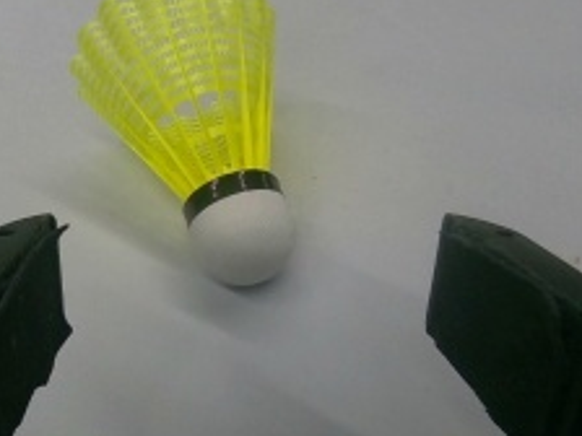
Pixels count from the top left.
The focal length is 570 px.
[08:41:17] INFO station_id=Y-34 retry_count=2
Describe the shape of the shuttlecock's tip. The tip is rounded, like a dome.
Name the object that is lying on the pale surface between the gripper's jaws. a shuttlecock
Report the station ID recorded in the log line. The station ID is Y-34.
Tell me: the spot at (71, 206) or the spot at (94, 375), which is nearer the camera? Answer in a sentence. Of the spot at (94, 375) and the spot at (71, 206), the one nearer the lens is the spot at (94, 375).
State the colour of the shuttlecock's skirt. bright yellow
